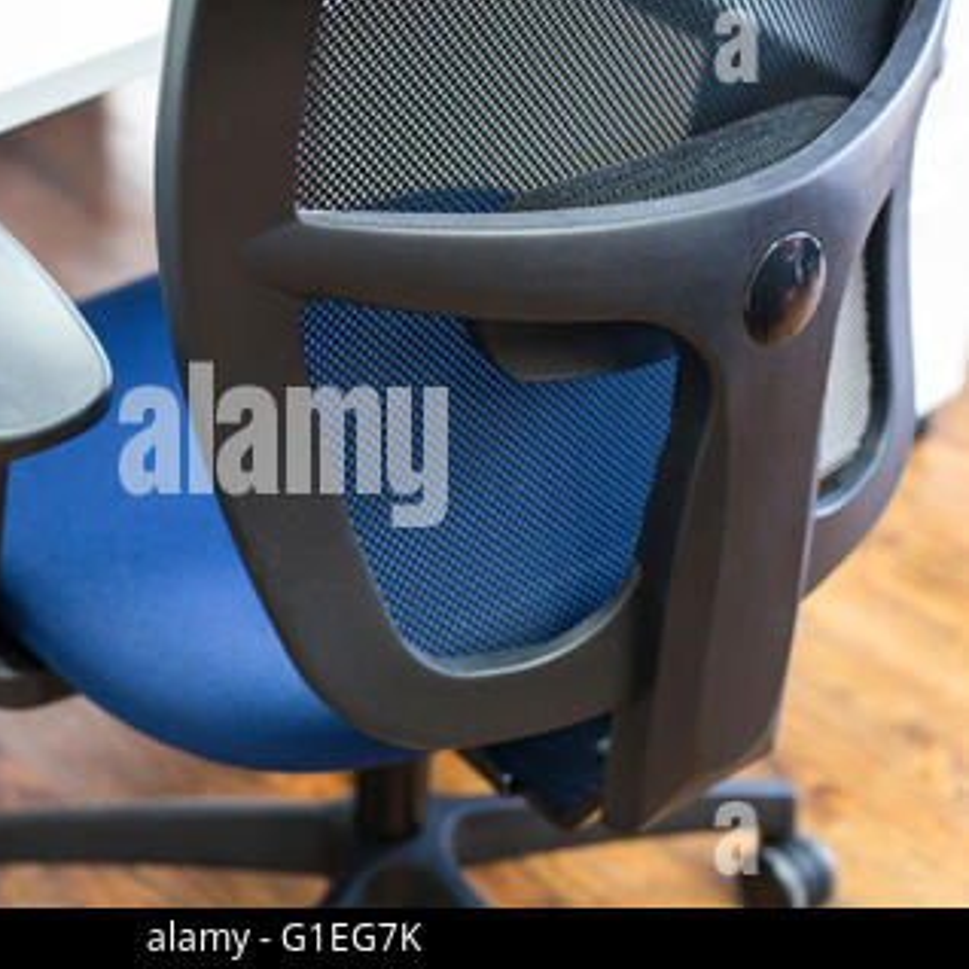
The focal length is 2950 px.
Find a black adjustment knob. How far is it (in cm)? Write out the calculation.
Pixel: (787, 287)
Edge pixels: (763, 342), (809, 236)
Size in pixels = √((809 - 763)² + (342 - 236)²) = 116 px
Actual size ≈ 5.5 cm
Depth = focal length × actual size / size in pixels = 2950 × 5.5 / 116 = 139.9 cm
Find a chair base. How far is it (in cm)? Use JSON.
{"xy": [342, 845], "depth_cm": 201.2}
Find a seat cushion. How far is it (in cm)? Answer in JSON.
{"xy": [153, 586], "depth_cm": 162.3}
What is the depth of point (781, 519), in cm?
149.2
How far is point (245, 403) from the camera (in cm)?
137.2
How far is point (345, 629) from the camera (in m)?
1.459
